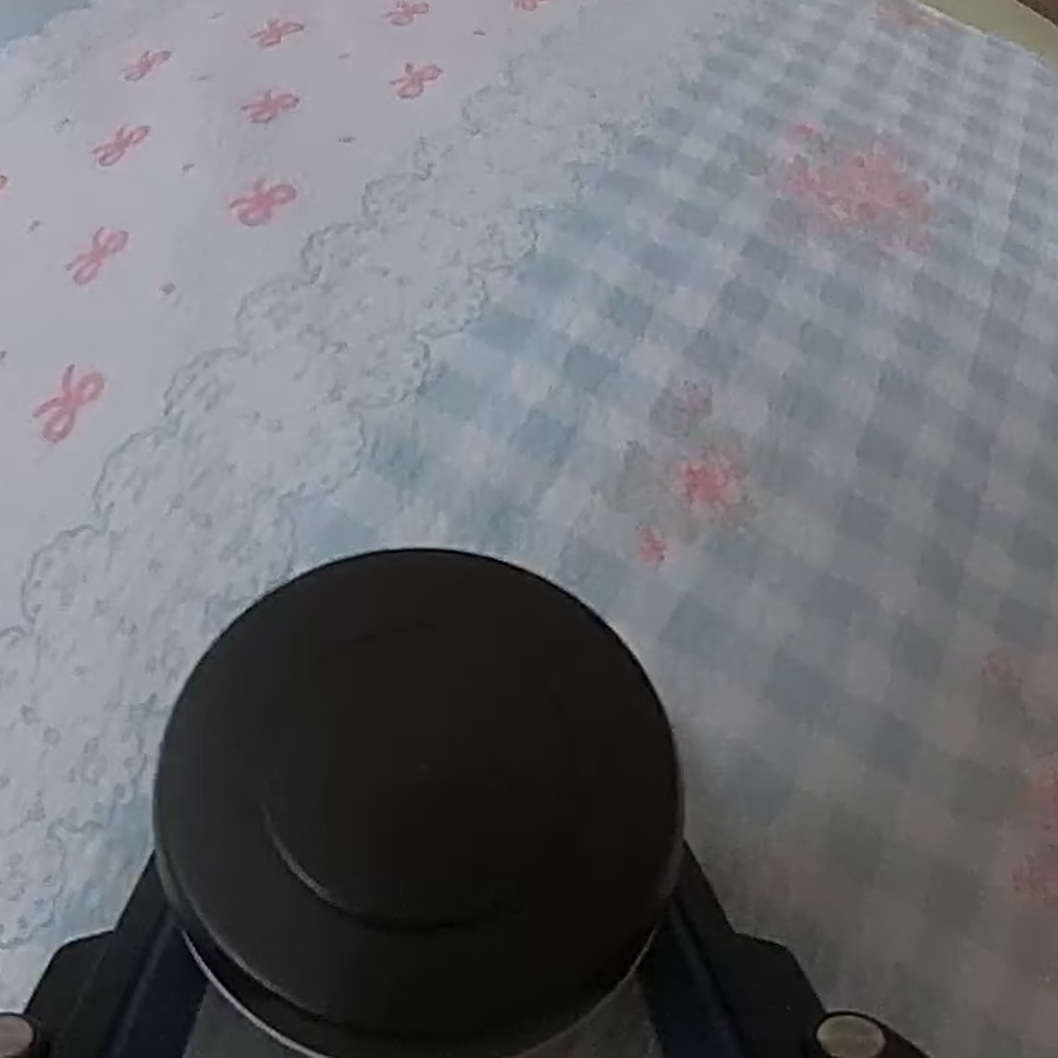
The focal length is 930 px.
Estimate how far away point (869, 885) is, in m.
0.121
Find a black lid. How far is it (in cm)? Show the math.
Pixel: (417, 782)
Edge pixels: (155, 811), (680, 811)
Apparent size = 680 - 155 = 525 px
Real size ≈ 5.2 cm
Depth = focal length * real size / apparent size = 930 * 5.2 / 525 = 9.2 cm
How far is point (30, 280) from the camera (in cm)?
17.5
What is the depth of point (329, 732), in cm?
8.9
